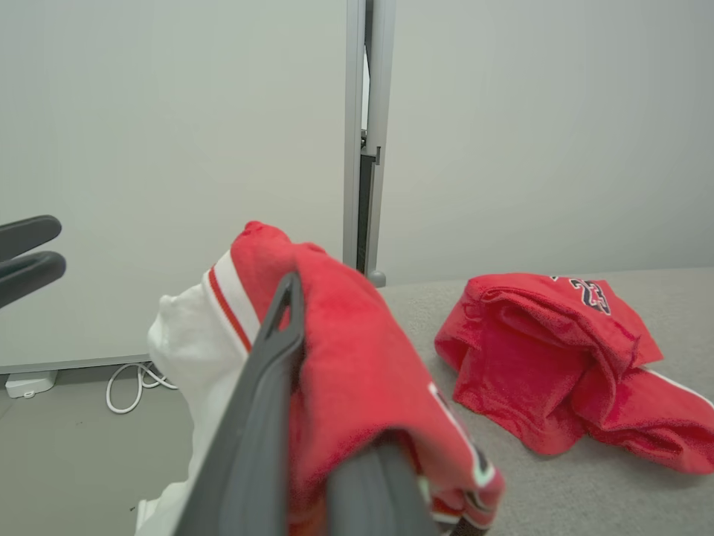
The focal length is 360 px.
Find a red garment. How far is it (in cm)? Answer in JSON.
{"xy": [546, 345], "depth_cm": 24.7}
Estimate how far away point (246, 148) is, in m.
0.649
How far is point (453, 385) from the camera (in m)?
0.315
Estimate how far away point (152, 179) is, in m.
0.652
